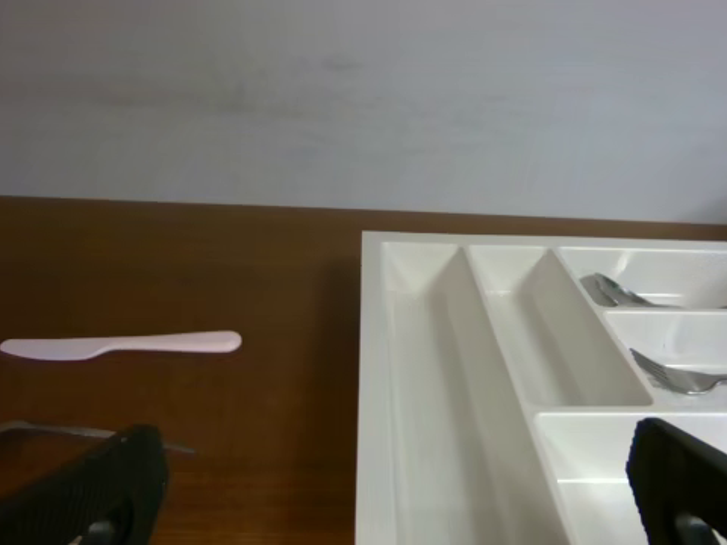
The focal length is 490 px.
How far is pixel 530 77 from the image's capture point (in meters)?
0.540

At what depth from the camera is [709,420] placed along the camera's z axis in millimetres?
263

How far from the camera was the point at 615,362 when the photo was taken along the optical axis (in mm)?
310

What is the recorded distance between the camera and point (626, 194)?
0.603m

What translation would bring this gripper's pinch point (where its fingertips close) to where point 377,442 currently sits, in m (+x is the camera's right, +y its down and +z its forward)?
(0.001, 0.050, 0.148)

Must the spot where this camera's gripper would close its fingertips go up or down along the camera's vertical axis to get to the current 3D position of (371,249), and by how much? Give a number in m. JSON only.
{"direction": "up", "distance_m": 0.054}

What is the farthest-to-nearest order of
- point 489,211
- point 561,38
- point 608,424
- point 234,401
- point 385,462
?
1. point 489,211
2. point 561,38
3. point 234,401
4. point 608,424
5. point 385,462

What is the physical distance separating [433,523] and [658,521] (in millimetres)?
203

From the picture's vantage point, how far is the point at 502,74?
0.541 m

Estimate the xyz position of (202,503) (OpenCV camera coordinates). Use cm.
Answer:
(-8.7, 12.5, 27.2)

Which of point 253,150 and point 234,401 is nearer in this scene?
point 234,401

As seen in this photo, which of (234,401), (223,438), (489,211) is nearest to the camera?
(223,438)

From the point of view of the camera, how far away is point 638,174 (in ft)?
1.937

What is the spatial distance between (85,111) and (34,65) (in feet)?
0.203

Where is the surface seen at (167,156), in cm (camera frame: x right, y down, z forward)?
(-22.8, -13.5, 59.1)

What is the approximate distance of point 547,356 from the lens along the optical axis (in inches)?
14.92

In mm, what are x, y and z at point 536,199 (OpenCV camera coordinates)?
(220, -93, 609)

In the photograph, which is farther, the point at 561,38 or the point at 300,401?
the point at 561,38

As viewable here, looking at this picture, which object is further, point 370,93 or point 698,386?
point 370,93

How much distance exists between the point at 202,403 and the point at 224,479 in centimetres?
6.4

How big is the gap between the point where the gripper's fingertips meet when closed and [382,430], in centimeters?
16.2

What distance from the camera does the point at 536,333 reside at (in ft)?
1.324

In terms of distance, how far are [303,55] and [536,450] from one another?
18.30 inches

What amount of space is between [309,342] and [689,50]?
1.725ft

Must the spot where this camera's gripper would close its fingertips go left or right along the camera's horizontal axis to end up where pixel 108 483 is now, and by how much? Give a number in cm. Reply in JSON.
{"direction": "left", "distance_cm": 4.7}

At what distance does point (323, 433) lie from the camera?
0.312 metres

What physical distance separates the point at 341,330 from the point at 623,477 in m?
0.225
